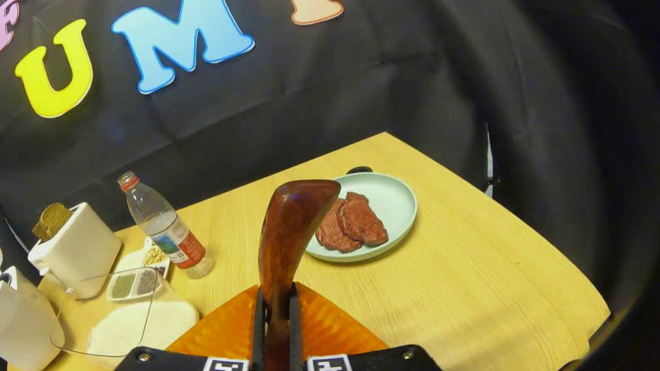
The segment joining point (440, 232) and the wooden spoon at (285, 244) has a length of 28 centimeters.
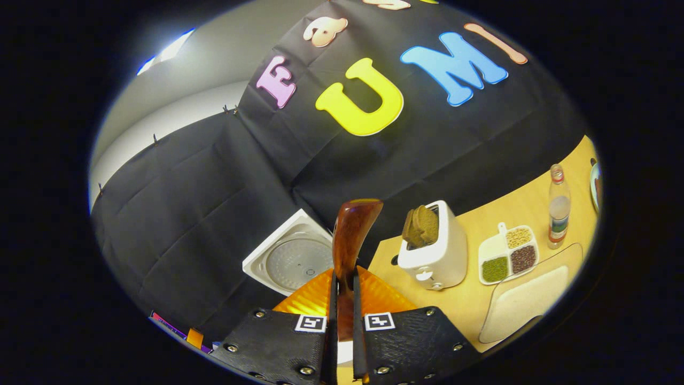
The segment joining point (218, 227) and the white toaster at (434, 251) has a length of 101 centimeters.
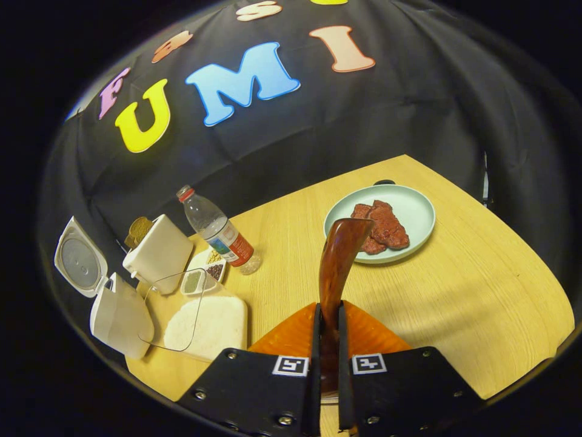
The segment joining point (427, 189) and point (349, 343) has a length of 36 centimeters.
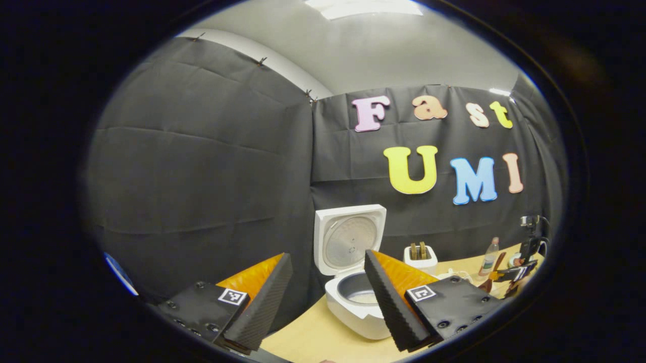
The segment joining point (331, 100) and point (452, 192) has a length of 131 centimeters.
